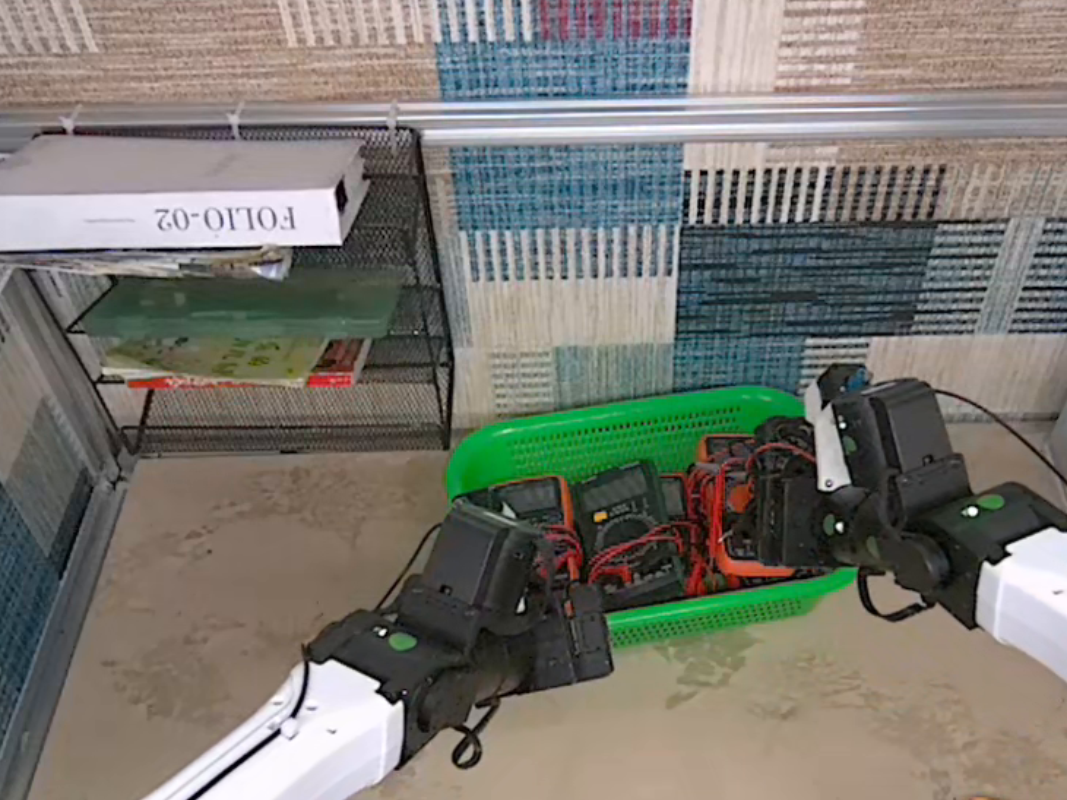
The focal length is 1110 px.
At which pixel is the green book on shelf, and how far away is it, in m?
(200, 303), 1.010 m
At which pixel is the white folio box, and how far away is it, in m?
(108, 192), 0.802 m
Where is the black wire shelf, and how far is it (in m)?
(345, 344), 1.066 m
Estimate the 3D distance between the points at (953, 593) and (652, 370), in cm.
62.6
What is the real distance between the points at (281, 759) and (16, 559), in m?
0.706
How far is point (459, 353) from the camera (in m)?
1.186
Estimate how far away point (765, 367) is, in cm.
121.5
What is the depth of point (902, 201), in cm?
106.1
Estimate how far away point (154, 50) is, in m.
0.913
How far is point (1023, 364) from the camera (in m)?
1.215
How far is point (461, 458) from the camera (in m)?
1.119
